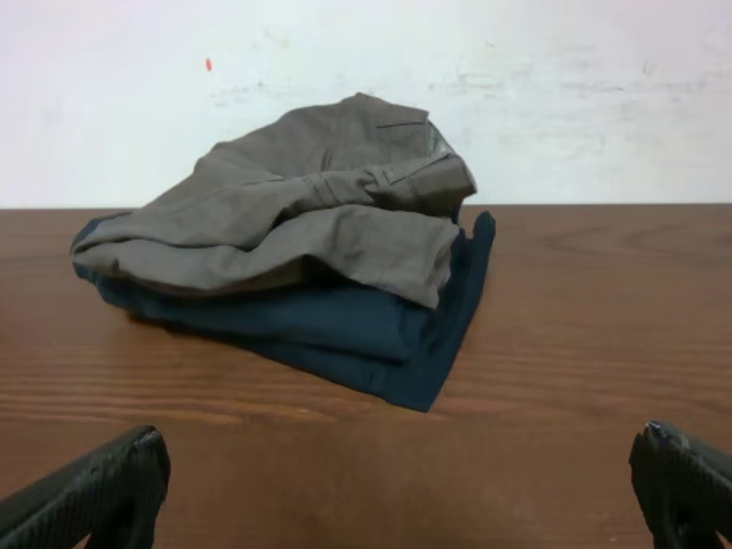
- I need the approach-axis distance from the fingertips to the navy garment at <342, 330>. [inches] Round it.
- ~8 inches
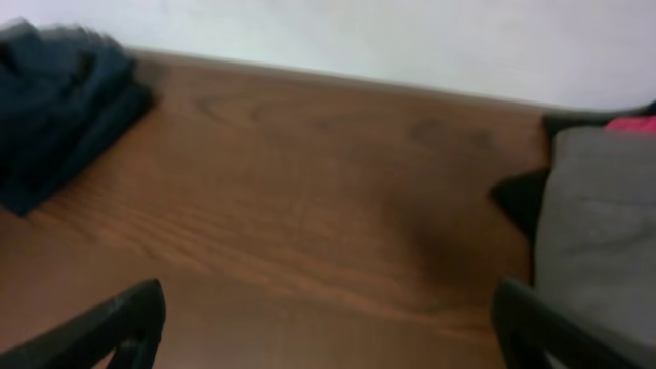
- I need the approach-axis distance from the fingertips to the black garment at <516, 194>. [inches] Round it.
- ~12 inches
